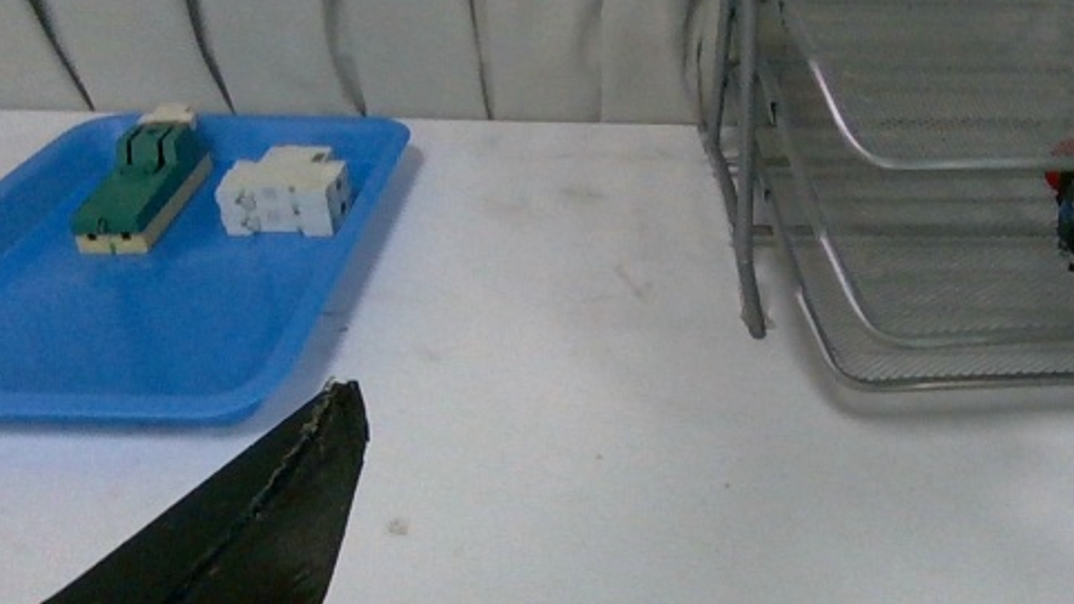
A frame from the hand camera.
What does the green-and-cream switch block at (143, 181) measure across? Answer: 5.3 centimetres.
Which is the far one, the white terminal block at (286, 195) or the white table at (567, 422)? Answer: The white terminal block.
